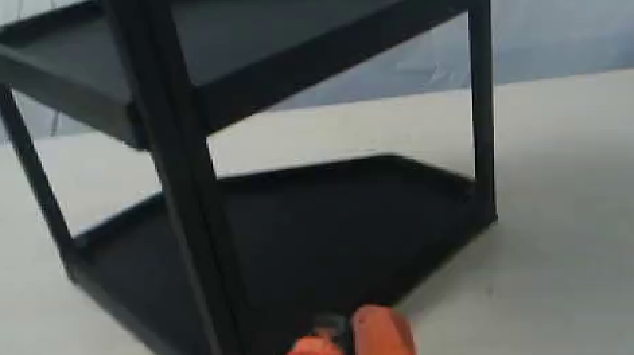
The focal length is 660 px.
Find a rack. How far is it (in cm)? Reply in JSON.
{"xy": [265, 226], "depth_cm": 49.3}
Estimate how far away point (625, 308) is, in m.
0.377
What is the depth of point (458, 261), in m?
0.435
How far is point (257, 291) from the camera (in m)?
0.427
